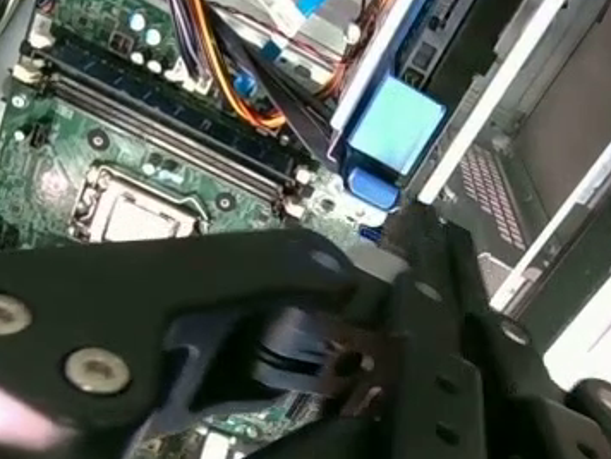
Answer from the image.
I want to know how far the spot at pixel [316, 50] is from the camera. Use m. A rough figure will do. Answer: 0.32 m.
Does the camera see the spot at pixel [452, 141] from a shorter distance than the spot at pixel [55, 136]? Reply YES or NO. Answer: YES.
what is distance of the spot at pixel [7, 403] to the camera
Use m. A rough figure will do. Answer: 0.07 m.
